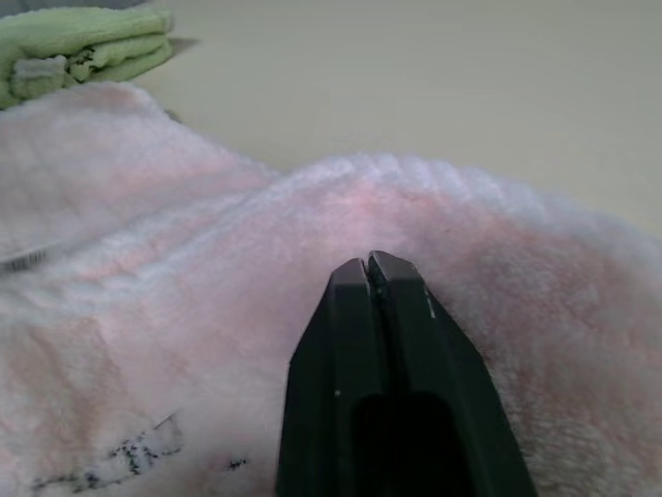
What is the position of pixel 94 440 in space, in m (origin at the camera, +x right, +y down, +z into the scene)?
(-0.047, 0.039, 0.081)

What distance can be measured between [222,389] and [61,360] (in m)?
0.035

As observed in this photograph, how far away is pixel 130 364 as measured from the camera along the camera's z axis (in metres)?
0.091

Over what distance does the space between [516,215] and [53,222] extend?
144 mm

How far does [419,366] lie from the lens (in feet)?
0.201

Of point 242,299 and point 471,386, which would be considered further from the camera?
point 242,299

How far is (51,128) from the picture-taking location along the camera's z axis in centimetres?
18.4

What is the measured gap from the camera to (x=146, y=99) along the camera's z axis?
0.659 feet

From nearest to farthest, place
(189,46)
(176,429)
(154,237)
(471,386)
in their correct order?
(471,386) → (176,429) → (154,237) → (189,46)

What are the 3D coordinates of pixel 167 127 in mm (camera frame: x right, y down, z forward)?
(-69, -51, 175)

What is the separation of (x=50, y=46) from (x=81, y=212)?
0.210 metres

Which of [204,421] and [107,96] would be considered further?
[107,96]

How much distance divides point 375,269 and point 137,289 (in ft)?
0.192

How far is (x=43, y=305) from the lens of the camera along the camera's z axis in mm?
94

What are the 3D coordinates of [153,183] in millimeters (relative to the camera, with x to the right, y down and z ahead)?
(-64, -24, 151)

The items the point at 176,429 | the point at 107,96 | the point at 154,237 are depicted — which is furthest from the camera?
the point at 107,96

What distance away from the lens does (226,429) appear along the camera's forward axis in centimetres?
8.3

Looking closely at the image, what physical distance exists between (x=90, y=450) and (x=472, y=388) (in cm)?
7.4

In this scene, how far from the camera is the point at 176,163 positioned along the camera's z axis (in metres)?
0.158

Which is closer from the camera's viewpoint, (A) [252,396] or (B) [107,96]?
(A) [252,396]

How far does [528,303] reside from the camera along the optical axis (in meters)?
0.078

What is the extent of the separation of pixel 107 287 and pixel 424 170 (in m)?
0.085

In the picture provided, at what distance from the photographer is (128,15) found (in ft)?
1.020
